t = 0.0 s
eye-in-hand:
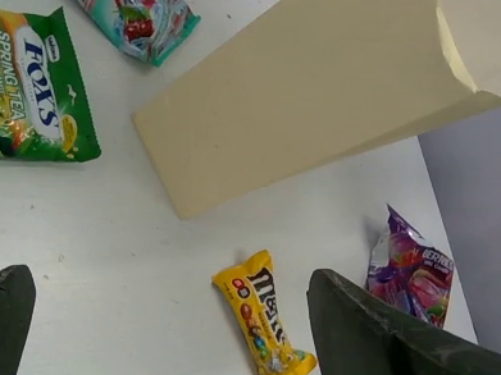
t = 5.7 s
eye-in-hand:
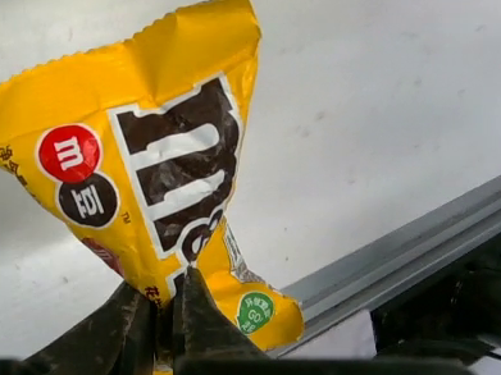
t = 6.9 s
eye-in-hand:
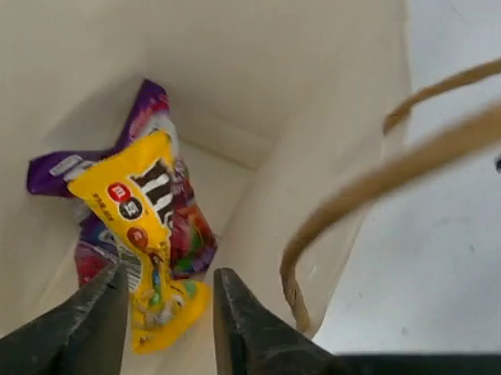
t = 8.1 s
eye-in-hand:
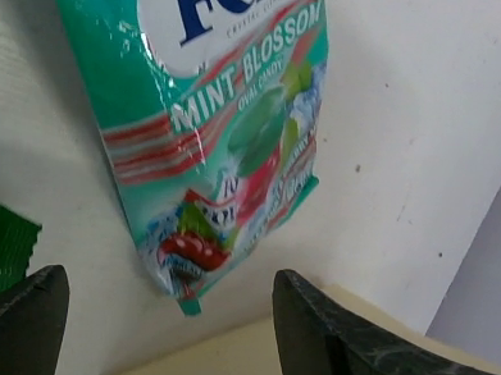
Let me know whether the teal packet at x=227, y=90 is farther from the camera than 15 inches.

No

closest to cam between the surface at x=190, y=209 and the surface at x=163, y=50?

surface at x=163, y=50

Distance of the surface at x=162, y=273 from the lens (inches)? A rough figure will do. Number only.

8

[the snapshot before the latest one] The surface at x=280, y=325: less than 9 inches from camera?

Yes

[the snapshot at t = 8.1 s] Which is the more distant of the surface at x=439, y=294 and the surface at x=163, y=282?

surface at x=439, y=294

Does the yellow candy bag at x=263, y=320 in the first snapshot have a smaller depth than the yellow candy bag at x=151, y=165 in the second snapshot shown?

No

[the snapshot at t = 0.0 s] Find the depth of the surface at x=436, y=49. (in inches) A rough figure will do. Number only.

12

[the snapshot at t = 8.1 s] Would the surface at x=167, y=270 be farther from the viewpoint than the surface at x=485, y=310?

No

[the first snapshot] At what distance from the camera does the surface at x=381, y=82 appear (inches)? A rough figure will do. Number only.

13

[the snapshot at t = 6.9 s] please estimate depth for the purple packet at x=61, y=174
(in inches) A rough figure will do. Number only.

12

